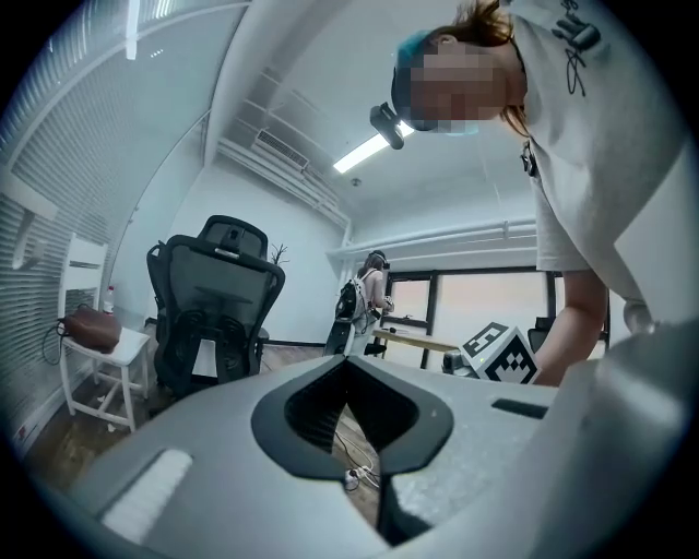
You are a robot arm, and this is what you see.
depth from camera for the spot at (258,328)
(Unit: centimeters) approximately 70.2 cm
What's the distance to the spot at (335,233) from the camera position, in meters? approximately 3.797 m
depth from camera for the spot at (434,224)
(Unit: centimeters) approximately 247.7 cm
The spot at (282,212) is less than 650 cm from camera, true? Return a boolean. true
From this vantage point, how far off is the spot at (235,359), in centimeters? approximately 63.9 cm
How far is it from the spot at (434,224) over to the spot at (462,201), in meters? approximately 0.614 m
